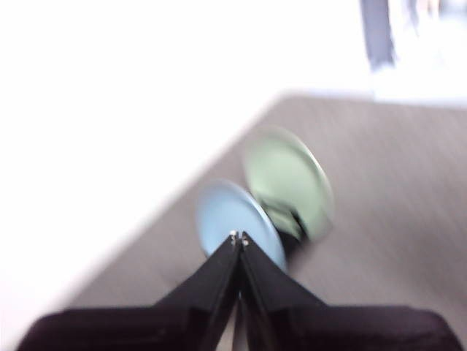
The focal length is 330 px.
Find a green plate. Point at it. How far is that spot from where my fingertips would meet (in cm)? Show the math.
Where the fingertips would meet: pixel (238, 243), depth ≈ 13.3 cm
Green plate: pixel (286, 178), depth ≈ 67.9 cm
Forward = object depth − fingertip depth = 67.9 − 13.3 = 54.6 cm
Right of the fingertips ≈ 9.8 cm
Down from the fingertips ≈ -2.1 cm
Total distance = √(forward² + right² + down²) = √(54.6² + 9.8² + (-2.1)²) = 55.5 cm
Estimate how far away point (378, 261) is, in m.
0.59
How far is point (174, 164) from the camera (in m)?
0.94
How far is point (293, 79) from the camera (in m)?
1.24
